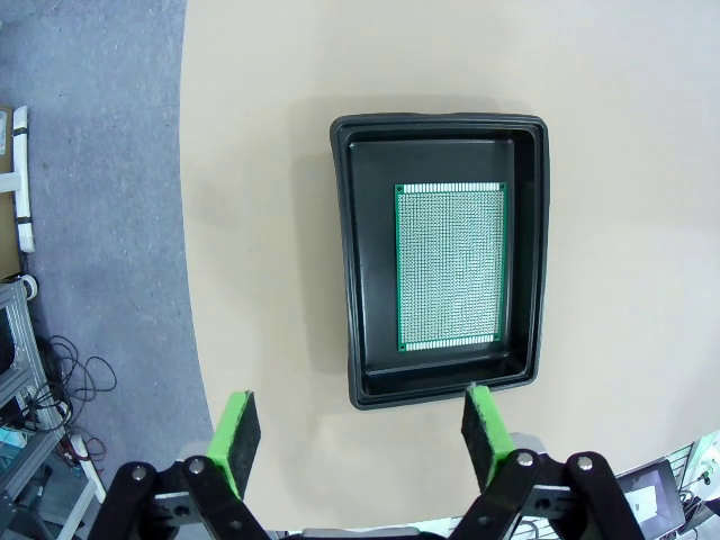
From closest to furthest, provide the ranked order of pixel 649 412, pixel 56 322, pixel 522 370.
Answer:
pixel 522 370 → pixel 649 412 → pixel 56 322

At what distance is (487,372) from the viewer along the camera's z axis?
0.942 ft

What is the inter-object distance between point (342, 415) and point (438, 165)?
0.657 feet

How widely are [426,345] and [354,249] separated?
0.100 metres

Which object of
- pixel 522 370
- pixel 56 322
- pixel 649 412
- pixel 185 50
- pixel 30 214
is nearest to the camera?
pixel 185 50

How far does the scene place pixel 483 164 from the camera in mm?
263

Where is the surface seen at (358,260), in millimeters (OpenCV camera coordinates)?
(-1, -10, 257)

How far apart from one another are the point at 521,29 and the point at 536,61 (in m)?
0.026

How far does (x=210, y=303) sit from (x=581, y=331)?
29.7 centimetres

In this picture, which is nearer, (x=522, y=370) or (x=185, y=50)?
(x=185, y=50)

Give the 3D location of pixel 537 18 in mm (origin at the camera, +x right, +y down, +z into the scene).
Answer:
(131, -190, 238)

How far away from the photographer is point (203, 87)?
0.232 metres

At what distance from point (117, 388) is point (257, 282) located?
1.276 meters

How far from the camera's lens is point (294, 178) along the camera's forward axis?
0.838 ft

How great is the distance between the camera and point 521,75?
0.819 feet

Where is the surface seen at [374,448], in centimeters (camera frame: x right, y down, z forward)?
(1.2, 14.4, 32.0)

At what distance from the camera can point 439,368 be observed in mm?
297

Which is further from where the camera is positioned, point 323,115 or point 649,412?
point 649,412

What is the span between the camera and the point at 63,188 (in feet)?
3.320

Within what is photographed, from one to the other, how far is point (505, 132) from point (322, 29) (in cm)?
13.7

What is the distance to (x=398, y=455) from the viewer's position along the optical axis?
325 millimetres

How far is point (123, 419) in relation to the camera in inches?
48.92

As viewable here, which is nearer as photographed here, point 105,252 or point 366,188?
point 366,188
